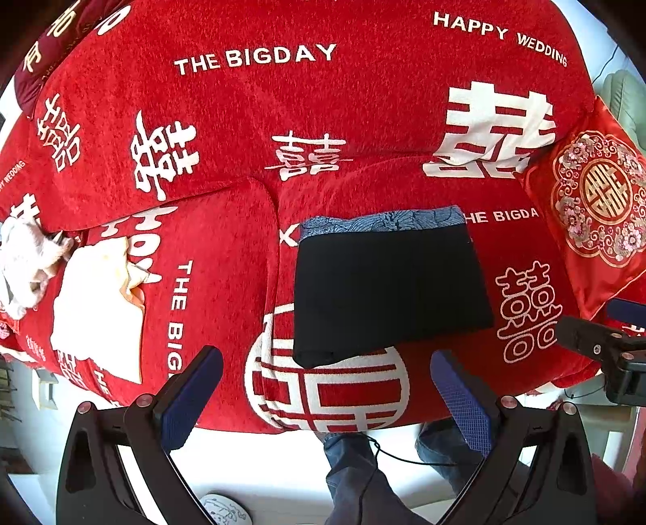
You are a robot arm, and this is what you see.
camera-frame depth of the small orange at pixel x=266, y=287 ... no small orange in this image
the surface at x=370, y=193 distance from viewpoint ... 48 centimetres
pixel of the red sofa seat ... x=226, y=259
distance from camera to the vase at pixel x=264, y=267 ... not in view
